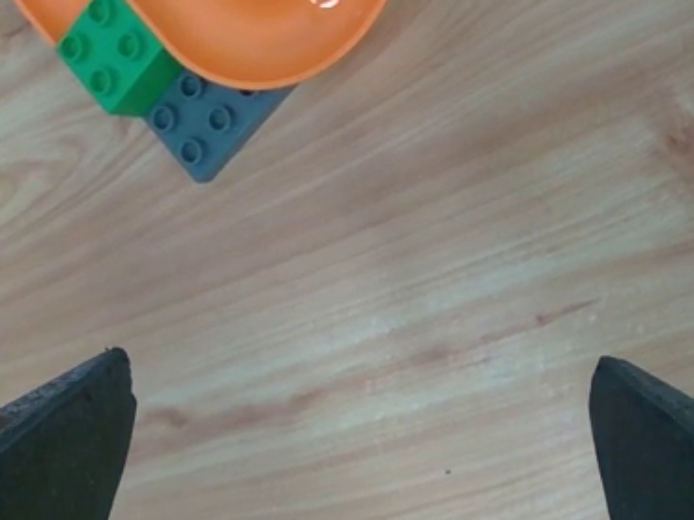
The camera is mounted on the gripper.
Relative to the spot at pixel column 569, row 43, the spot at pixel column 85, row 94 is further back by 68 mm.
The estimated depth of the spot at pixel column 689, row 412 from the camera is 111 mm.
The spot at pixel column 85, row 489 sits 124 mm from the camera.
